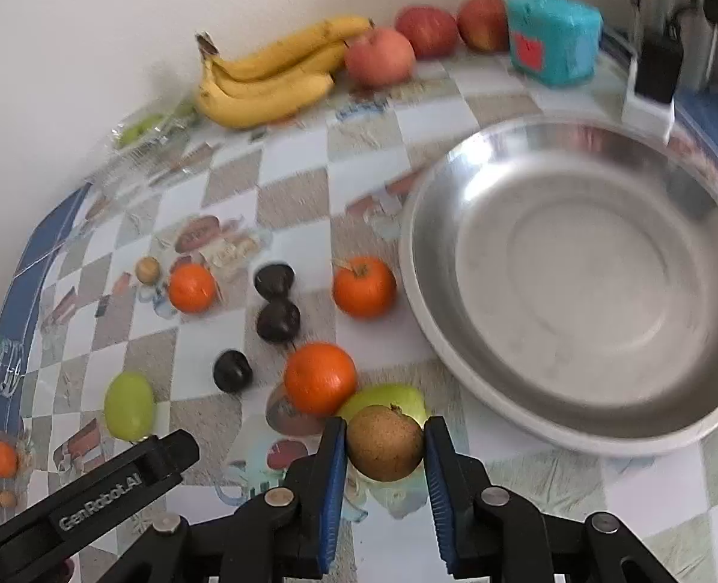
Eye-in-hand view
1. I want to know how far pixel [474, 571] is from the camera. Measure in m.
Pixel [474, 571] is at a depth of 0.057 metres.
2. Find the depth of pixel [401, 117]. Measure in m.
The distance from the camera to pixel [401, 117] is 0.316 metres.
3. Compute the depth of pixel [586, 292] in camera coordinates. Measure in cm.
The range from the camera to pixel [586, 292] is 19.0 centimetres.
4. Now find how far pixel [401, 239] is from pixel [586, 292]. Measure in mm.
Measured in 3D, the distance from pixel [586, 292] to pixel [401, 239] is 115 millimetres.
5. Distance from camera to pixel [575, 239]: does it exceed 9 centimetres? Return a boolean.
True
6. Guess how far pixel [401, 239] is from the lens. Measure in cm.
The z-distance from the camera to pixel [401, 239] is 20.5 centimetres.
